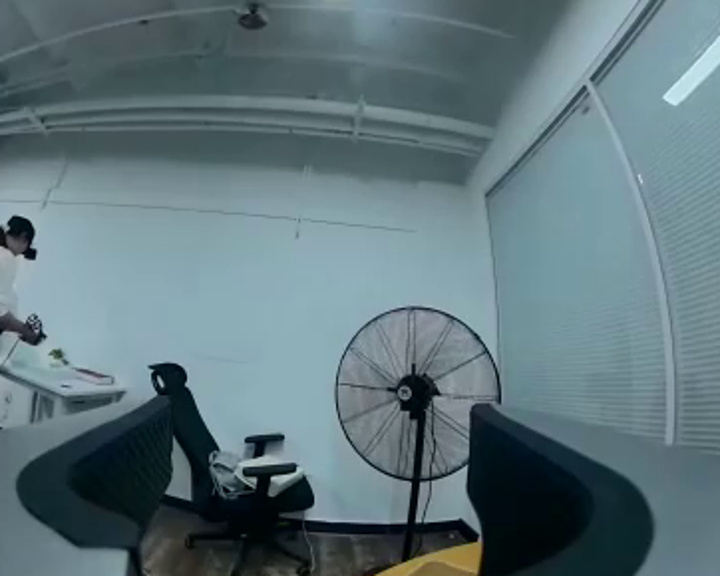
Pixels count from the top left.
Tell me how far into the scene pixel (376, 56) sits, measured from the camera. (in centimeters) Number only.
184
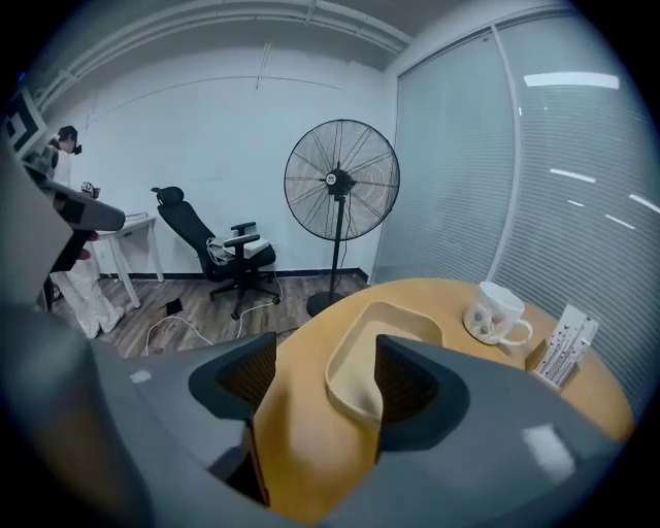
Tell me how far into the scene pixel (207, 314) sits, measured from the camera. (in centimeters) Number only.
104
